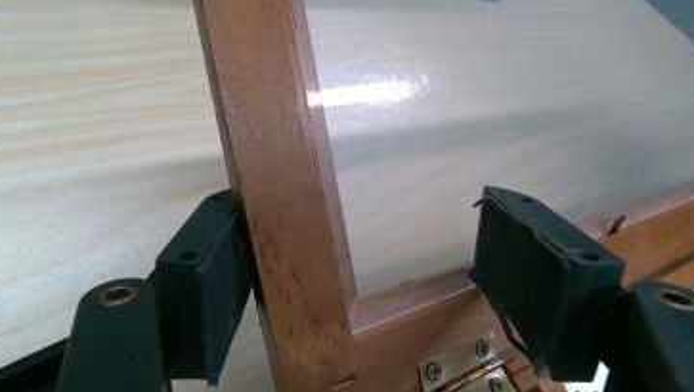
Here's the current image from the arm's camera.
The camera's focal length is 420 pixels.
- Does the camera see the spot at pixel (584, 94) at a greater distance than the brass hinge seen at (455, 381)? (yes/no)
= Yes.
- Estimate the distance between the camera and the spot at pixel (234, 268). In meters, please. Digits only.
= 0.081
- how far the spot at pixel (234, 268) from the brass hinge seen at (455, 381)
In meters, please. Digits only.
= 0.050
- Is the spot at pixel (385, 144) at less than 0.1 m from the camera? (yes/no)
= No.
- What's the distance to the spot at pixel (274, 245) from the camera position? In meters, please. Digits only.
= 0.079
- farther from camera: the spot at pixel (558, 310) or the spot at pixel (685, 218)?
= spot at pixel (685, 218)
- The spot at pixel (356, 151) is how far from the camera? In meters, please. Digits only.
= 0.197
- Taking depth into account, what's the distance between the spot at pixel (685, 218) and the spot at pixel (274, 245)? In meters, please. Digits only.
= 0.174
